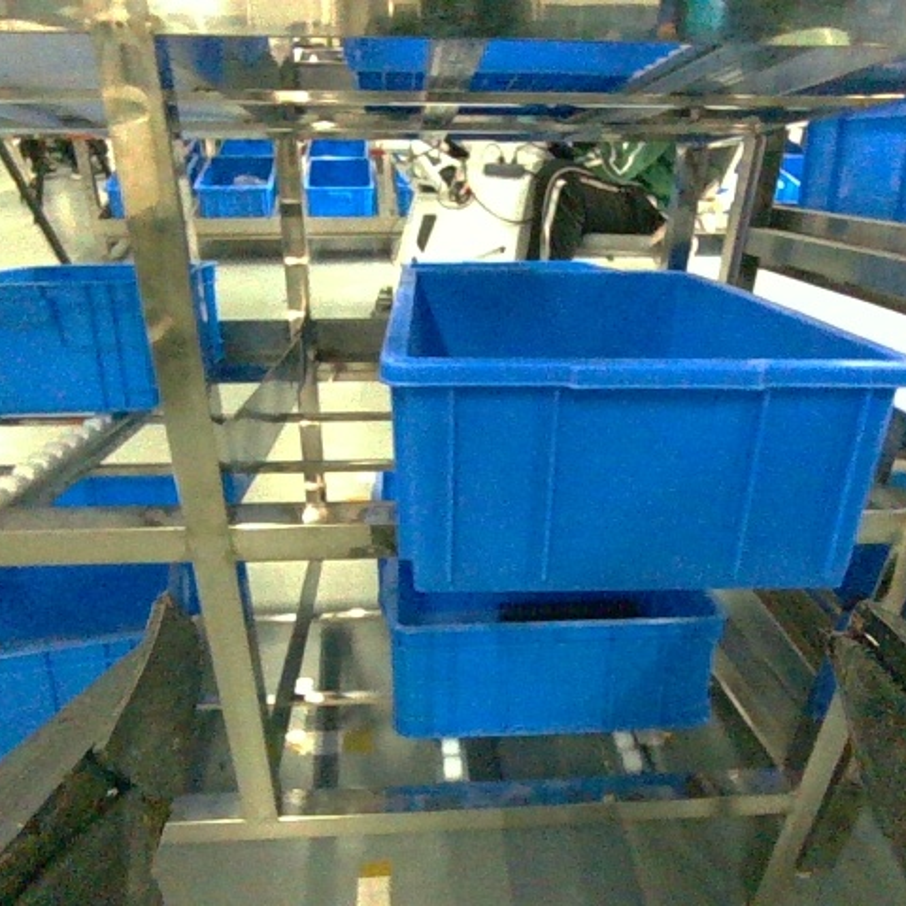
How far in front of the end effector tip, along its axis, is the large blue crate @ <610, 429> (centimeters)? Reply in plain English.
Counting only the direction the gripper points, the large blue crate @ <610, 429> is ahead of the jaw tips by 36.1 cm.
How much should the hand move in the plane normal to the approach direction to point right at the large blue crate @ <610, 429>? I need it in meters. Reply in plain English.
Aligning the claw with the large blue crate @ <610, 429> in gripper coordinates takes 0.089 m to the right and 0.157 m down.
